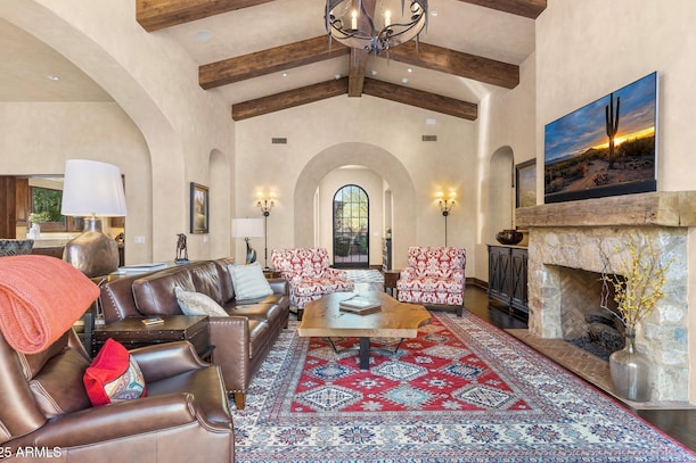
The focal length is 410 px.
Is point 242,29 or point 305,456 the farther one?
point 242,29

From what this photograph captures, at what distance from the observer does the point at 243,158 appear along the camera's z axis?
28.9 feet

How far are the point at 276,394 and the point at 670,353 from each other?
2789 mm

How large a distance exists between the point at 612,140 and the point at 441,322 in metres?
2.89

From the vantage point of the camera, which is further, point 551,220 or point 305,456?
point 551,220

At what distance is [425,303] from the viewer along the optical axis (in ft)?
19.1

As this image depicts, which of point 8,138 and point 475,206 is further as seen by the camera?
point 475,206

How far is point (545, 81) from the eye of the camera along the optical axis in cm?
451

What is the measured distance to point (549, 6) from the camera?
440 centimetres

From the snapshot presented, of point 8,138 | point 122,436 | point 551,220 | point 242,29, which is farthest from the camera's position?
point 8,138

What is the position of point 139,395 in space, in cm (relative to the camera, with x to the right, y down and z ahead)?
(-88, 70, 172)

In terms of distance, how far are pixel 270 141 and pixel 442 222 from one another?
4.15 m

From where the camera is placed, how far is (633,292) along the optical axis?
2.95 m

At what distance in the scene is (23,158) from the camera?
6917 millimetres

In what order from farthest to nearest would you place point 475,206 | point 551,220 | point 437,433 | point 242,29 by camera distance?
point 475,206
point 242,29
point 551,220
point 437,433

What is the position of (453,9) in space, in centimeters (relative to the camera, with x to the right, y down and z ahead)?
(137, -288, 527)

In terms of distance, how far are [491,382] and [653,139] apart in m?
2.15

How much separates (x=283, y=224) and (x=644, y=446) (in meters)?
7.44

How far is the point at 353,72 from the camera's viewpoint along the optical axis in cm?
737

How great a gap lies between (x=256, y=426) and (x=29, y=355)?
4.63 feet

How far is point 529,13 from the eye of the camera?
4.63 meters

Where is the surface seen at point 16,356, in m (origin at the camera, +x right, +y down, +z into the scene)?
(-1.12, 0.42, 1.36)

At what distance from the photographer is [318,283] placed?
5.68 metres
